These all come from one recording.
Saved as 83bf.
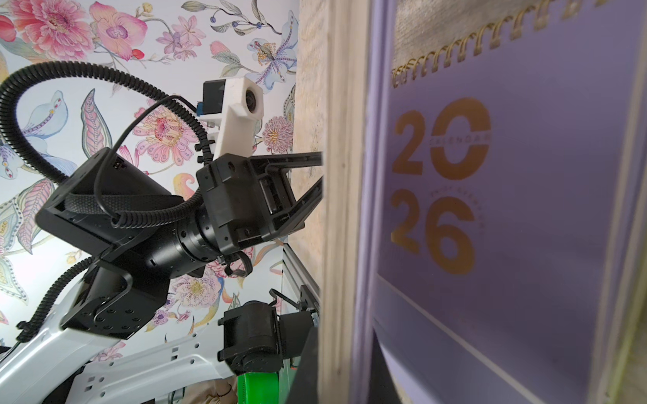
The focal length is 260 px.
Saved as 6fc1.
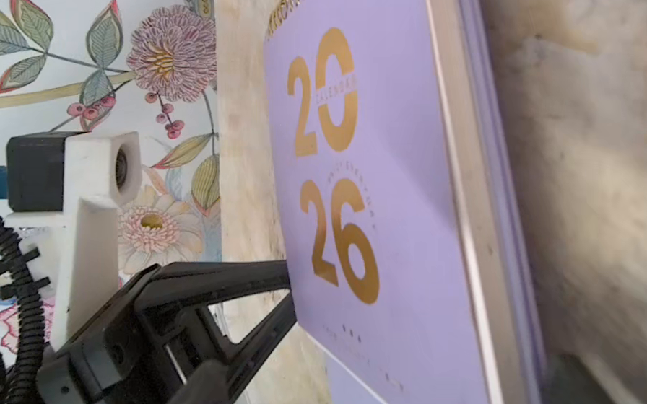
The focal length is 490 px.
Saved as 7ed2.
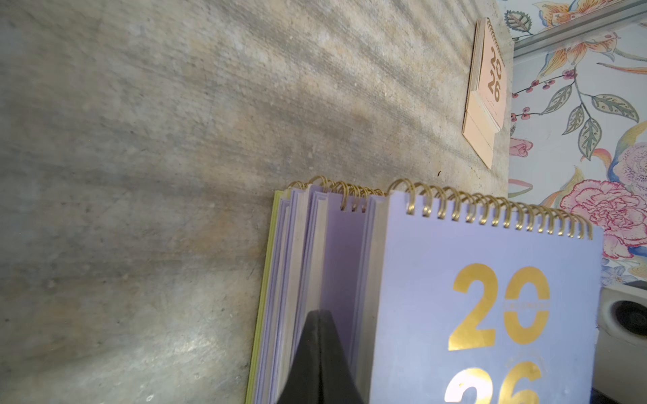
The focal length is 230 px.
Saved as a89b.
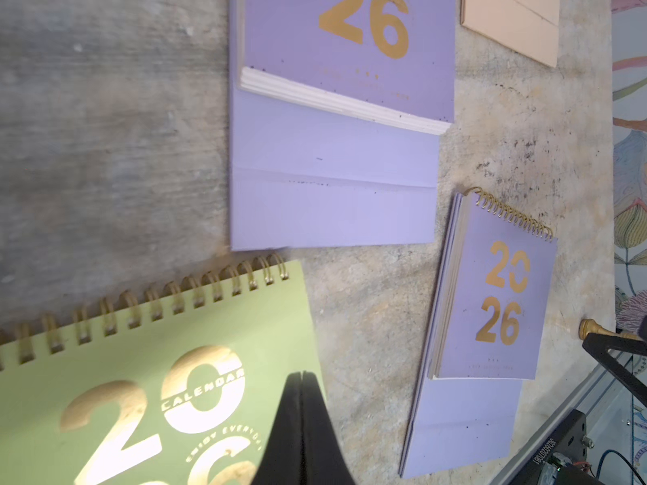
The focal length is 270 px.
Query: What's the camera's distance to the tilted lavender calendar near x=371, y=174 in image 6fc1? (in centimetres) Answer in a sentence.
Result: I'd estimate 12.8 cm.
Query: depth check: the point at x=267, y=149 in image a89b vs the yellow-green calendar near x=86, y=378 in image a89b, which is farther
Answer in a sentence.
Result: The point at x=267, y=149 in image a89b is deeper.
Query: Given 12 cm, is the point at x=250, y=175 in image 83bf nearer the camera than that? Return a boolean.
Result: false
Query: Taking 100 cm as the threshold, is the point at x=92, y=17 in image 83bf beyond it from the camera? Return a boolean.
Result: false
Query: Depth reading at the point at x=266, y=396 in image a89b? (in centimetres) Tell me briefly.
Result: About 13.5 cm from the camera.
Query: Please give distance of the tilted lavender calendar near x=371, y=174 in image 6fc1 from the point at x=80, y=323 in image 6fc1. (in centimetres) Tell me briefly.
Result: About 15.4 cm apart.
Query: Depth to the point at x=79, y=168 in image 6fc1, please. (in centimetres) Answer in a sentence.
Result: It's about 22.1 cm away.
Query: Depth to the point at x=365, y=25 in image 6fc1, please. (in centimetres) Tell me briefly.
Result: Roughly 11.4 cm from the viewpoint.
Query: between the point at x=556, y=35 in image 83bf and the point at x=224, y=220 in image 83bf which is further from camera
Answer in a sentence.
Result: I think the point at x=224, y=220 in image 83bf.
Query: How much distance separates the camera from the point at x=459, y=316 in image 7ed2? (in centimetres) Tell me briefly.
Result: Estimated at 11.3 cm.
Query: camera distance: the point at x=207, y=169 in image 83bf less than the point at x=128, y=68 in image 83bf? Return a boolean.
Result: true
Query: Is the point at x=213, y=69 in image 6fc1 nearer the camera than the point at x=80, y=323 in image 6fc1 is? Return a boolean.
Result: false
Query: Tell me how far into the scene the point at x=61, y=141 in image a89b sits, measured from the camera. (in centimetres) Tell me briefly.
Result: About 10.0 cm.
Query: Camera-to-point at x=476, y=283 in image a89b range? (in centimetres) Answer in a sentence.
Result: That's 22.7 cm.
